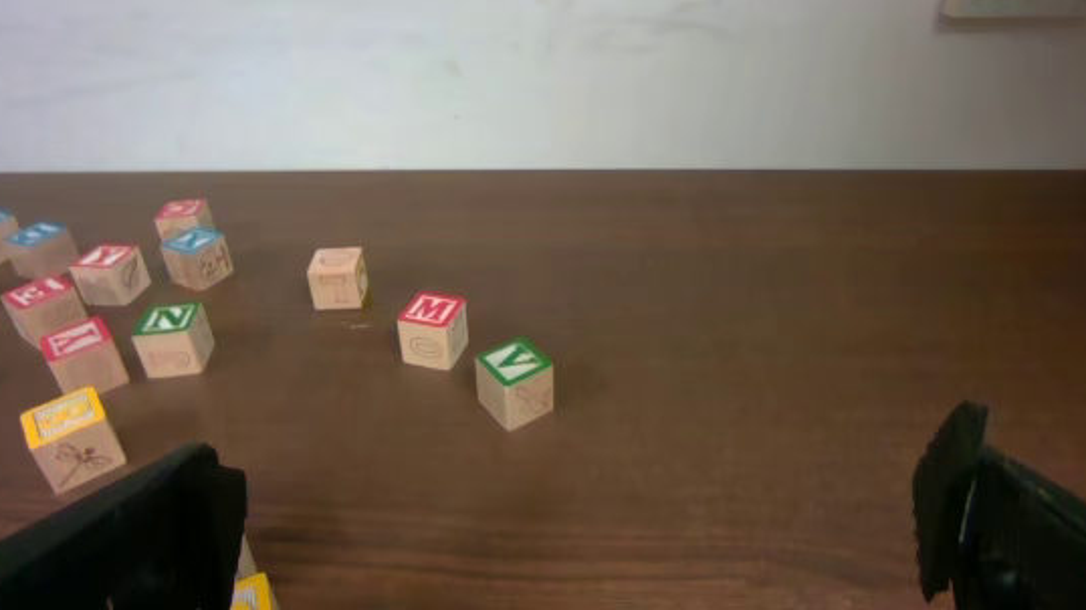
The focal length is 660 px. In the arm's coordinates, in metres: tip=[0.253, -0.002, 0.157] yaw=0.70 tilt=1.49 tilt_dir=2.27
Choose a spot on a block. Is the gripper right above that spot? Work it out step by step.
Block: pixel (73, 445)
Going straight down, the gripper lands: below the image
Offset right in the image ≈ -0.223 m
Offset up in the image ≈ 0.151 m
Image right, in the arm's axes = (cos(yaw), sin(yaw)) = (cos(0.70), sin(0.70)) = (0.765, 0.644)
Image up, in the arm's axes = (-sin(yaw), cos(yaw)) = (-0.644, 0.765)
Move = offset right × image right + offset up × image up = -0.223 × (0.765, 0.644) + 0.151 × (-0.644, 0.765) = (-0.268, -0.028) m
New position = tip + move = (0.253, -0.002) + (-0.268, -0.028) = (-0.015, -0.030) m
Distance to move = √((-0.268)² + (-0.028)²) = 0.269 m
Lined up (within 0.02 m)? 0.269 ≥ 0.02, so no
